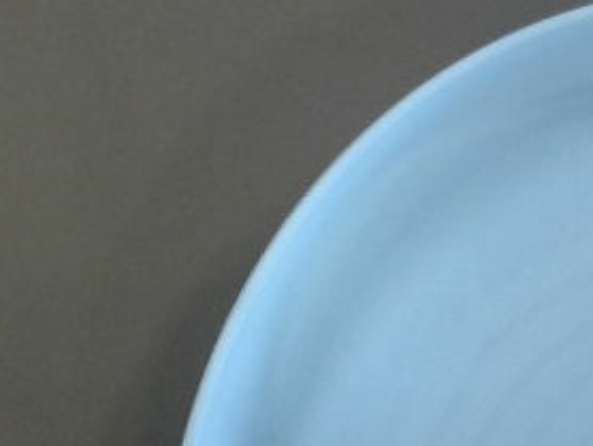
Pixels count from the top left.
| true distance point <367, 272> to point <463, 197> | 2 centimetres |
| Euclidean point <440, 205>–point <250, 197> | 3 centimetres |
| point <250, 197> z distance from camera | 17 centimetres |
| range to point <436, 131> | 16 centimetres |
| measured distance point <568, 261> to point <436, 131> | 3 centimetres |
